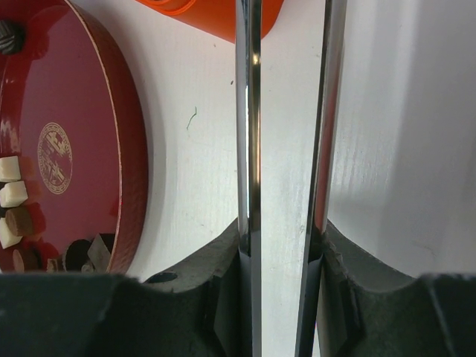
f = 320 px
Which of these two is closer to the gripper's fingertips: the orange box at (208, 15) or the gold emblem?
orange box
Relative to the photo, should the orange box at (208, 15) be pushed down or up so it arrives at the red plate at (57, 111)?
down
left or right: which way does the red plate at (57, 111) go to reach the orange box at (208, 15)?
right
in terms of distance from the camera, is the red plate at (57, 111) farther or closer than the orange box at (208, 15)?
farther
